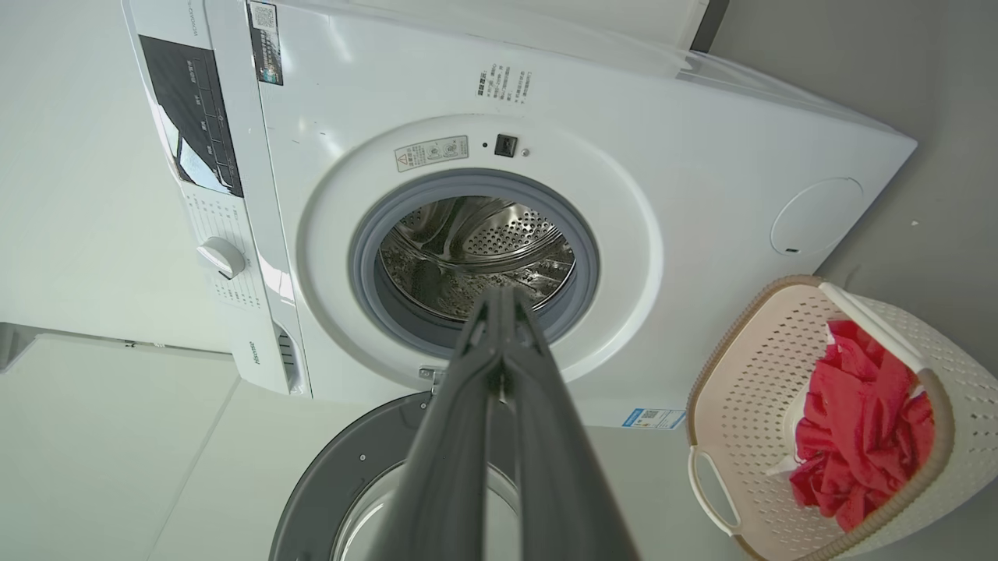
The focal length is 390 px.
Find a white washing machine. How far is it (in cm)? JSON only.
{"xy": [424, 158], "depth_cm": 42.4}
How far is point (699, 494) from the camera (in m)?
0.49
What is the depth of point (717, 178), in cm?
42.6
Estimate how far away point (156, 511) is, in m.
1.05
